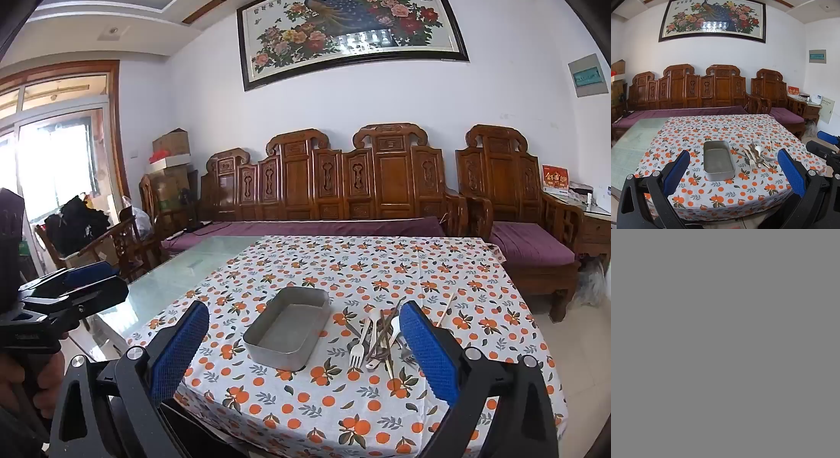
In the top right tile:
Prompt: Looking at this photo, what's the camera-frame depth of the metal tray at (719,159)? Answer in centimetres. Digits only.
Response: 48.6

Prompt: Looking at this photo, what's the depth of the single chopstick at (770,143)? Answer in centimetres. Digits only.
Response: 60.4

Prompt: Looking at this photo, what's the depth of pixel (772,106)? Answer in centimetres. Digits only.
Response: 174.8

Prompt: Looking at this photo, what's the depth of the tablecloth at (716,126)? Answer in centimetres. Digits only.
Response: 80.6

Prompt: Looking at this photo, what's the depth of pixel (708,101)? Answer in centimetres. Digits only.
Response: 162.0

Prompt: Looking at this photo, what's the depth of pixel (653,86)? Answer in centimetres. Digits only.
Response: 146.8

